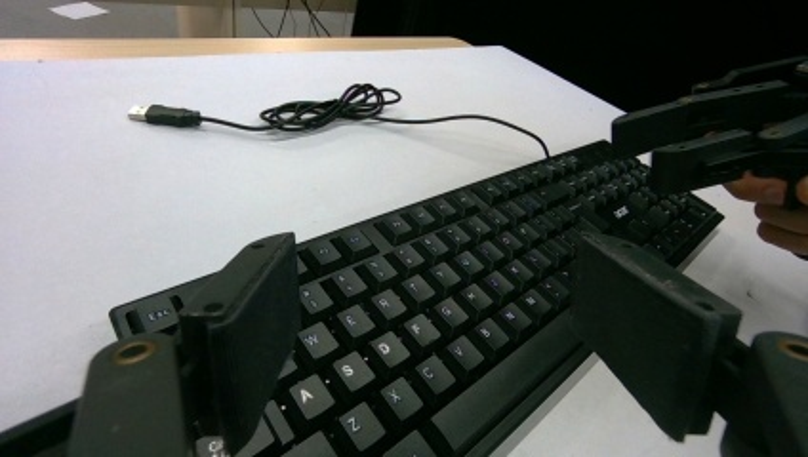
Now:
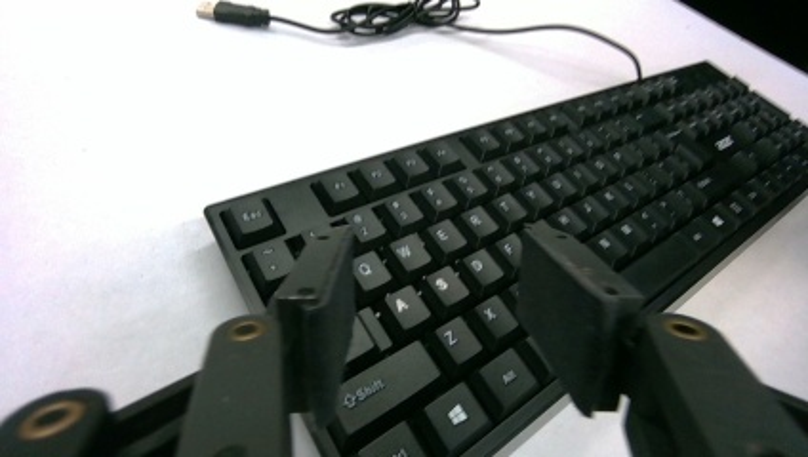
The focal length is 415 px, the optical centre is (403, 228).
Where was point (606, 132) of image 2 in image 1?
[513, 209]
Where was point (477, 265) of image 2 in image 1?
[384, 348]
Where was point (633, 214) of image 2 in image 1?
[538, 285]
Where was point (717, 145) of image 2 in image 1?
[615, 214]
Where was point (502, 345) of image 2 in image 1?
[407, 427]
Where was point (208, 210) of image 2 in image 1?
[114, 312]
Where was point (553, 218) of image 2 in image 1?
[461, 294]
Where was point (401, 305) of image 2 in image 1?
[305, 395]
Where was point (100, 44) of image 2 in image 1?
[23, 150]
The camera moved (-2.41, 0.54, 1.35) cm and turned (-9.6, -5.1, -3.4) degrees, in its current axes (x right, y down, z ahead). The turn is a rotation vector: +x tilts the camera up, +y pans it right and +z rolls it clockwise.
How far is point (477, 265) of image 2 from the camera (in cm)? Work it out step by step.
Same point in image 1: (384, 348)
Lens distortion: small
With the camera's turn undone = (384, 348) rotated by (9.6, 5.1, 3.4) degrees = (416, 275)
Disparity in x = 416 - 477 = -61 px
Pixels from centre = 416 - 403 = 13 px
Depth = (focal length · move right - pixels from centre · move ahead) / disparity = (415 · (-2.41) - 13 · 1.35) / (-61) = (-1000.15 - 17.55) / (-61) = -1017.7 / (-61) = 16.7 cm
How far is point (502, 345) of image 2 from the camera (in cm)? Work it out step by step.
Same point in image 1: (407, 427)
Lens distortion: small
With the camera's turn undone = (407, 427) rotated by (9.6, 5.1, 3.4) degrees = (434, 349)
Disparity in x = 434 - 502 = -68 px
Pixels from centre = 434 - 403 = 31 px
Depth = (focal length · move right - pixels from centre · move ahead) / disparity = (415 · (-2.41) - 31 · 1.35) / (-68) = (-1000.15 - 41.85) / (-68) = -1042 / (-68) = 15.3 cm
